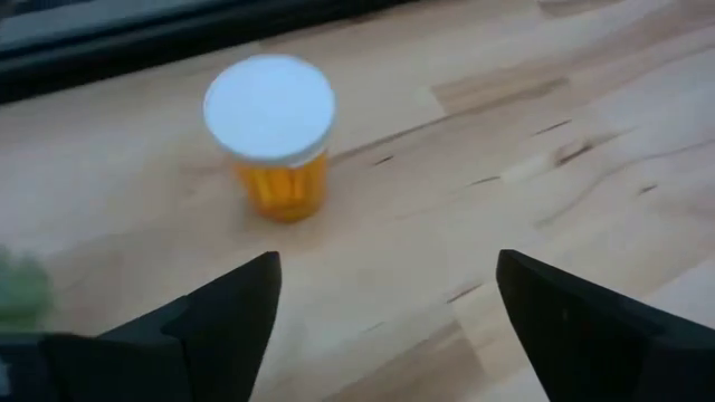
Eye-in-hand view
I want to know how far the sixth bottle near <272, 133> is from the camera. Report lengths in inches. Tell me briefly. The z-distance from the camera to the sixth bottle near <272, 133> is 4.8 in.
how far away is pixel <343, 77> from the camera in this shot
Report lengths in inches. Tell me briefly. From the lens, pixel <343, 77> is about 8.6 in away.
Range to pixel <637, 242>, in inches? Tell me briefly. Measured from the camera, pixel <637, 242> is 7.5 in away.
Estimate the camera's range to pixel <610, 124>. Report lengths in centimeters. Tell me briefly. From the lens, pixel <610, 124> is about 22.3 cm away.
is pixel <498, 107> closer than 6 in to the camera No
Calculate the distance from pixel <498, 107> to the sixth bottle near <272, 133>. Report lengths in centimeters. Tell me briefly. As the crow flies, pixel <498, 107> to the sixth bottle near <272, 133> is 15.6 cm.
